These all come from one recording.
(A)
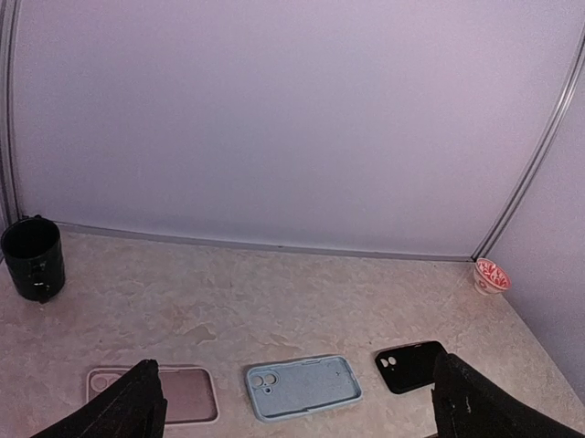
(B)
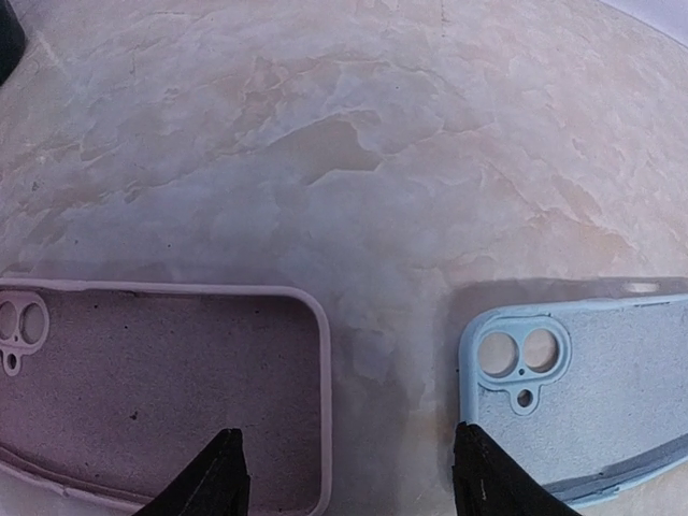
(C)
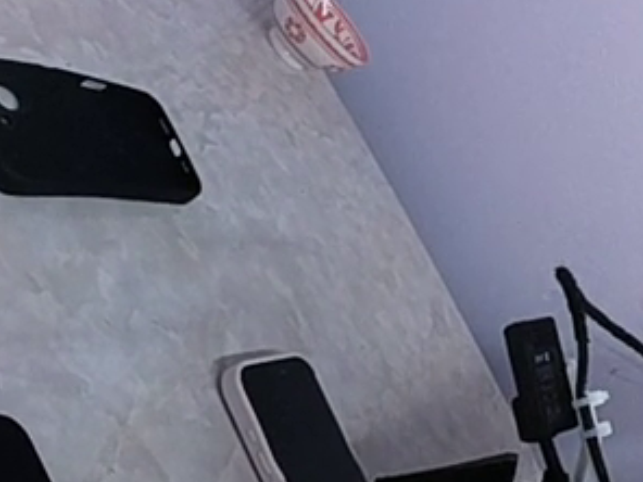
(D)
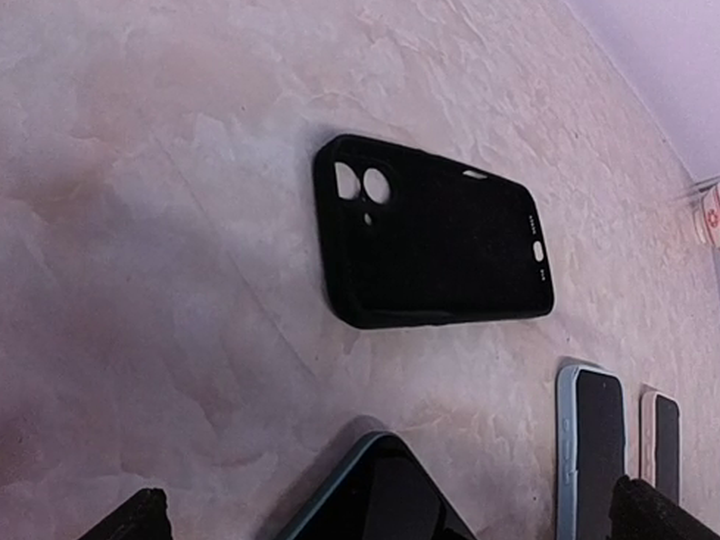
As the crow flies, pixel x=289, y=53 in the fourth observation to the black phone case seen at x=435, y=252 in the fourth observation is 106 millimetres.
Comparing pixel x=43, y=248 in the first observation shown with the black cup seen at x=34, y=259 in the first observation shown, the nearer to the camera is the black cup seen at x=34, y=259 in the first observation shown.
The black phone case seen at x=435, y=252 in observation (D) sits 225 millimetres from the camera.
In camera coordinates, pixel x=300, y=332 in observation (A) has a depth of 466 millimetres.
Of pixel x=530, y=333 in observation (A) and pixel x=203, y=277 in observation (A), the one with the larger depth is pixel x=530, y=333 in observation (A).
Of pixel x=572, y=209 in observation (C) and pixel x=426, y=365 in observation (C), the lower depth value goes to pixel x=426, y=365 in observation (C).
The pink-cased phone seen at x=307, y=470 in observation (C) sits 361 millimetres from the camera.
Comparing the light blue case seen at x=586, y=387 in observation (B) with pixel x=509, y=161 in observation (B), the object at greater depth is pixel x=509, y=161 in observation (B).
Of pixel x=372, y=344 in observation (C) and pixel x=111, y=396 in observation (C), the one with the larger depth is pixel x=372, y=344 in observation (C).
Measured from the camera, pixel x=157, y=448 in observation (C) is 306 millimetres away.
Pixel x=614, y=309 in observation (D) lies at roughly 360 millimetres from the camera.
